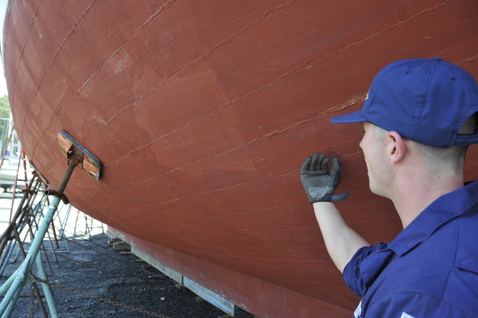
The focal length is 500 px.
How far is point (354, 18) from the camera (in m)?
1.058
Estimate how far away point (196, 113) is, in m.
1.391
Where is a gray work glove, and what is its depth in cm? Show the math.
Position in the image: (321, 179)
Opposite edges: (311, 157), (331, 201)
Size in pixels = √((331 − 311)² + (201 − 157)²) = 48 px
True size ≈ 12.0 cm
Distance from the camera = focal length × true size ÷ size in pixels = 500 × 12.0 ÷ 48 = 125.0 cm
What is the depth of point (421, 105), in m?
0.890
